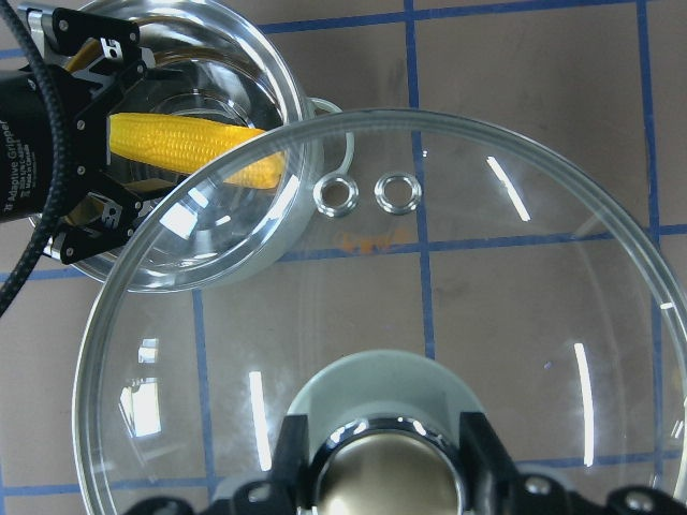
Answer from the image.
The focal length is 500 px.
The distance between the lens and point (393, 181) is 0.244 m.
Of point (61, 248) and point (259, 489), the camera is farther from point (61, 248).
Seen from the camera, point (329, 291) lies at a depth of 0.508 m.
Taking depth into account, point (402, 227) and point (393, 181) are 0.271 m apart.
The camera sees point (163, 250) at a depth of 0.205 m.
